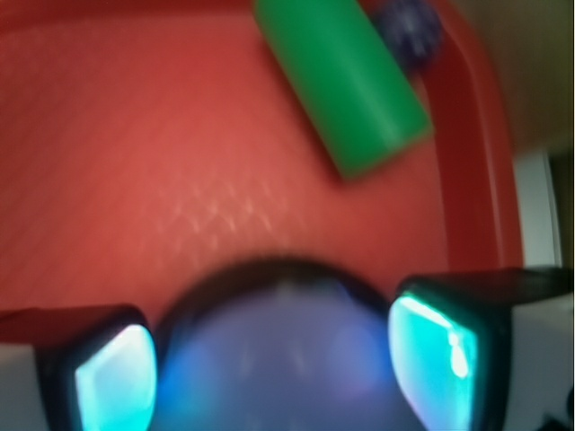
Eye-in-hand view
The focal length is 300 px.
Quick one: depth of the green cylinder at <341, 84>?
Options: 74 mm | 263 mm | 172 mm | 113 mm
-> 74 mm
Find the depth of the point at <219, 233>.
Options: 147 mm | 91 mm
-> 91 mm
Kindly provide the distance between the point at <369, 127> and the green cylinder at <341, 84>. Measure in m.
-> 0.013 m.
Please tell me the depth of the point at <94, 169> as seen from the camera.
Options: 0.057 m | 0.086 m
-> 0.086 m
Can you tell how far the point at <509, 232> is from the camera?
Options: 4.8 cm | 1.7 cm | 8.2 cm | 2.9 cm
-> 8.2 cm
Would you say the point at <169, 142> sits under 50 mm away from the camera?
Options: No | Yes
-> No
